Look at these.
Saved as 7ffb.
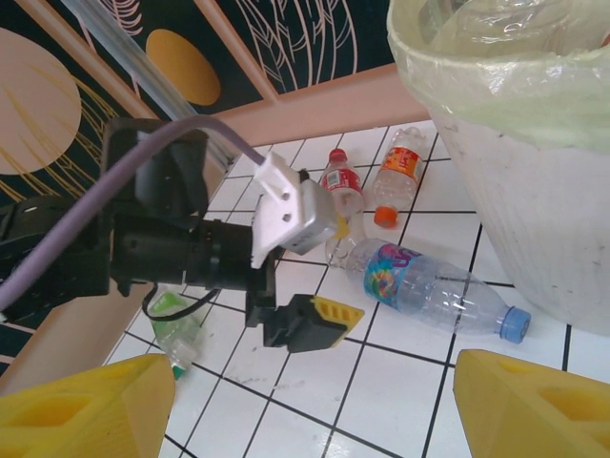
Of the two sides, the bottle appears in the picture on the right.
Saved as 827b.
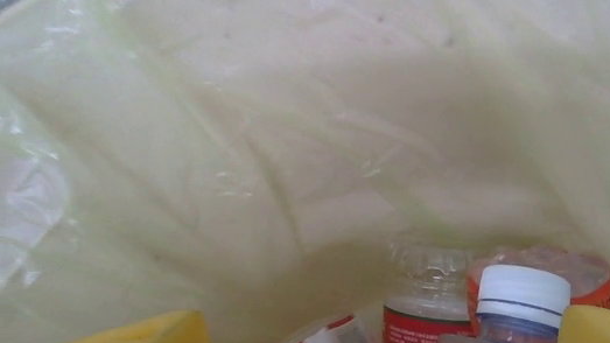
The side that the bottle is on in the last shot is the right.
